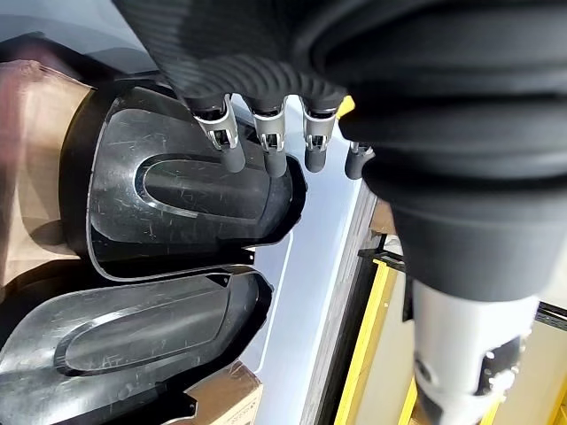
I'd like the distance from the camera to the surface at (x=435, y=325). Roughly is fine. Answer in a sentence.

It's roughly 7 cm from the lens.

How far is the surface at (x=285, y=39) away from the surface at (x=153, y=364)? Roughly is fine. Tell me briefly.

About 34 cm.

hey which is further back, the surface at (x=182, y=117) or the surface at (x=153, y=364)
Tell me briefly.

the surface at (x=153, y=364)

